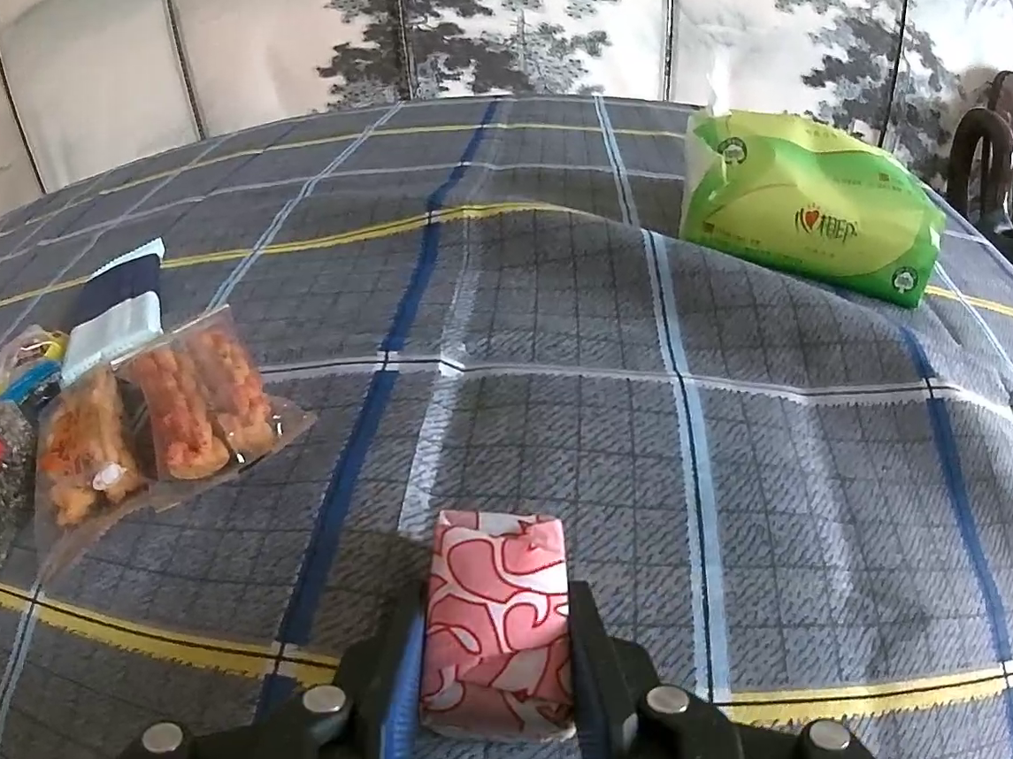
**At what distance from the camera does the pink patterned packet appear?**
4.1 in

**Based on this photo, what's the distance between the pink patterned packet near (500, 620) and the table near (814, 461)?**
4.6 in

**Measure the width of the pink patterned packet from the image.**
1.1 in

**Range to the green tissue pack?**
7.8 in

